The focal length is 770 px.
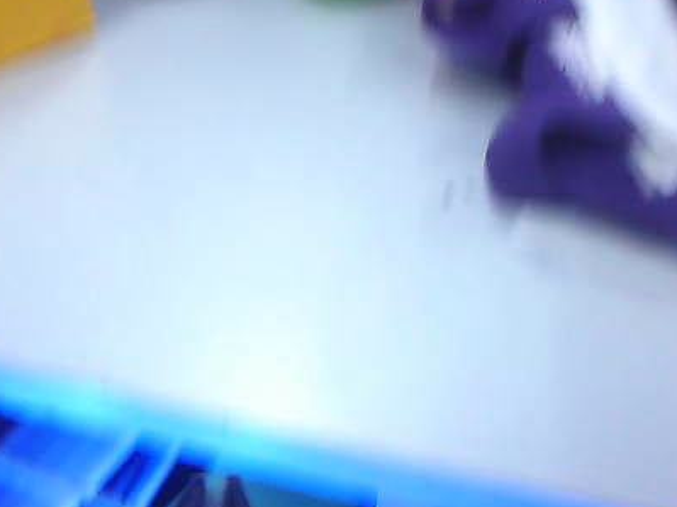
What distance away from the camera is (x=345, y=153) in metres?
0.39

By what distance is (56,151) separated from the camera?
380mm

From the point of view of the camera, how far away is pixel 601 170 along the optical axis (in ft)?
1.06

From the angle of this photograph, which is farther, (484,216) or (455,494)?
(484,216)

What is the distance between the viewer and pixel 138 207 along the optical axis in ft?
1.14

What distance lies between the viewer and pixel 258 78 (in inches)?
17.51

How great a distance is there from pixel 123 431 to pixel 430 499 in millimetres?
107

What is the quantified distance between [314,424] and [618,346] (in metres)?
0.12

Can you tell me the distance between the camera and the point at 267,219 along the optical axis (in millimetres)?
345

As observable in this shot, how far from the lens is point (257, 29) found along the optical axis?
0.49 meters

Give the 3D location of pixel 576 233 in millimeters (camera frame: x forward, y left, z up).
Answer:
(342, -102, 9)

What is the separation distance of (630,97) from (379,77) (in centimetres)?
15.2

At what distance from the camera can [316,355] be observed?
0.940 feet

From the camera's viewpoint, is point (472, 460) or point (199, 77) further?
point (199, 77)

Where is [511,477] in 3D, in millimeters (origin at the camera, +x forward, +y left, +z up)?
(252, -53, -69)

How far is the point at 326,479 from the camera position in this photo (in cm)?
25.4

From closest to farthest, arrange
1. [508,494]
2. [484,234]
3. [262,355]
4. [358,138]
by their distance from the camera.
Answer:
[508,494] → [262,355] → [484,234] → [358,138]

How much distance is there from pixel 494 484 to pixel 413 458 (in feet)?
0.08

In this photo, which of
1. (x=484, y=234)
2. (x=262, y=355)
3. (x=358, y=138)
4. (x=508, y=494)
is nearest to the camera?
(x=508, y=494)

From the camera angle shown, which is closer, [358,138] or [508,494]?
[508,494]

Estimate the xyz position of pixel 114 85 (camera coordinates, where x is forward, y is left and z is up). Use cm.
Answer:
(43.3, 12.9, 9.7)

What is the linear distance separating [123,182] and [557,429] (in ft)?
0.72

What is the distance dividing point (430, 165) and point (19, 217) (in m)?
0.20
